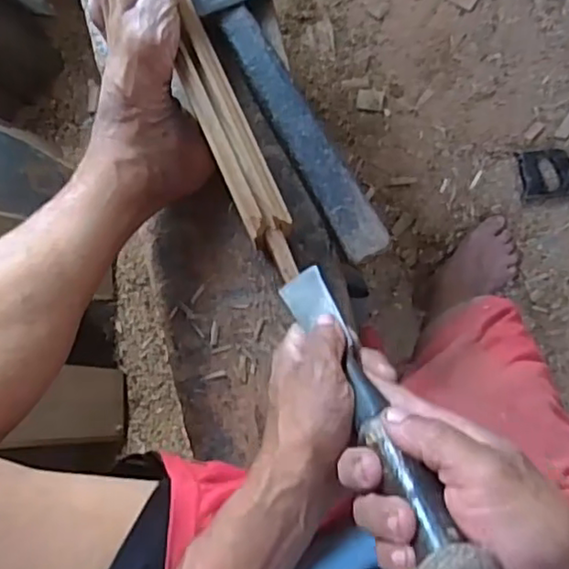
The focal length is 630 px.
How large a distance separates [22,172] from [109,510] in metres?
0.656

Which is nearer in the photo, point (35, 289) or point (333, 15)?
point (35, 289)

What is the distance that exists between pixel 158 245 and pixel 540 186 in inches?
33.05

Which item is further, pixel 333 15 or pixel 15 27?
pixel 333 15

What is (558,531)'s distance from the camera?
0.317 metres

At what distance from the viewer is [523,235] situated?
121.1 centimetres

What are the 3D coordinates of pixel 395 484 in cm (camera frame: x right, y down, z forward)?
(5.8, 10.8, 35.6)

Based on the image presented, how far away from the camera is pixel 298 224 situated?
602 millimetres

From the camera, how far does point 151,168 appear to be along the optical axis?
0.527 metres

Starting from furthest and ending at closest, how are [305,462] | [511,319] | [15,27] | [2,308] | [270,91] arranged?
[15,27] > [511,319] > [270,91] > [2,308] > [305,462]

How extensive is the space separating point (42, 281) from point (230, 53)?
29.2 cm

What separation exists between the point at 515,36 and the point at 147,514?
110.5 centimetres

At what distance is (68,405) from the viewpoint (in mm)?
925

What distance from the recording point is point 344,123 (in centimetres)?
120.9

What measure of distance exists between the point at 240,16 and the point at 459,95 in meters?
0.738

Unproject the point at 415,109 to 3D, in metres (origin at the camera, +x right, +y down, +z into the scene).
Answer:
(0.243, -0.332, 1.223)

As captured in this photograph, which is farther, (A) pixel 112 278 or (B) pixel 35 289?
(A) pixel 112 278

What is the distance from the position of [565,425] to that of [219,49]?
1.561 ft

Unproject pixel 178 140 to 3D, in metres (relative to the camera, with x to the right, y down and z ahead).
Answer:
(-0.094, -0.126, 0.542)

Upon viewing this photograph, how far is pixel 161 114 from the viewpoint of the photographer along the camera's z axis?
1.684 feet

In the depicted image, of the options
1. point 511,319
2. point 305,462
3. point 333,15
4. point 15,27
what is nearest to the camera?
point 305,462

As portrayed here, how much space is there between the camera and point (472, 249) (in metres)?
1.180

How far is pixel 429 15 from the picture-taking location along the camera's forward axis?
1.197 meters
